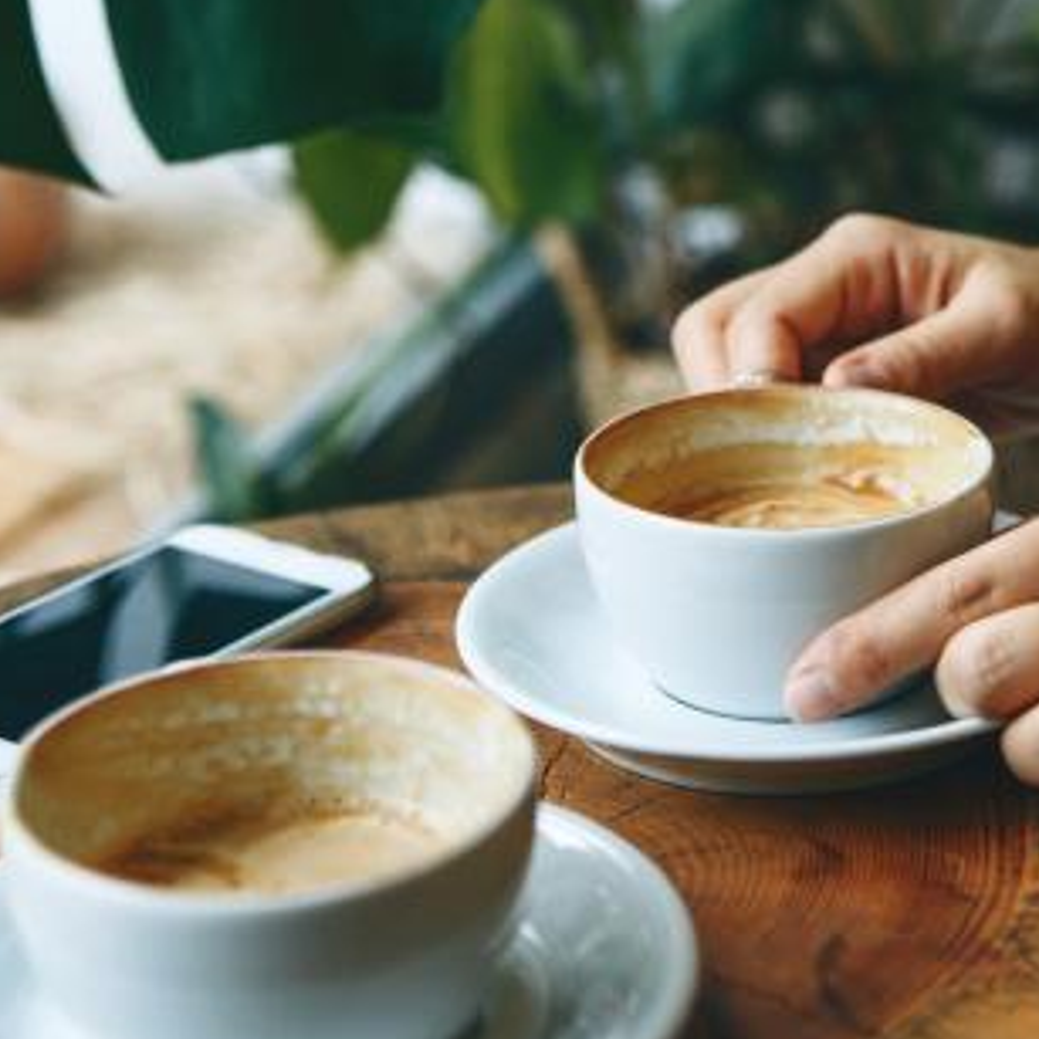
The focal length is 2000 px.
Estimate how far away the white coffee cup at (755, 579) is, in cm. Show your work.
Edges: (573, 518), (997, 518)
Real size ≈ 14.6 cm
Size in the image = 997 − 573 = 424 px
Distance from the camera = focal length × real size ÷ size in the image = 2000 × 14.6 ÷ 424 = 68.9 cm
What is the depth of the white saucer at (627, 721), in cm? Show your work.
Edges: (486, 568), (933, 766)
Real size ≈ 16.9 cm
Size in the image = √((933 − 486)² + (766 − 568)²) = 489 px
Distance from the camera = focal length × real size ÷ size in the image = 2000 × 16.9 ÷ 489 = 69.1 cm
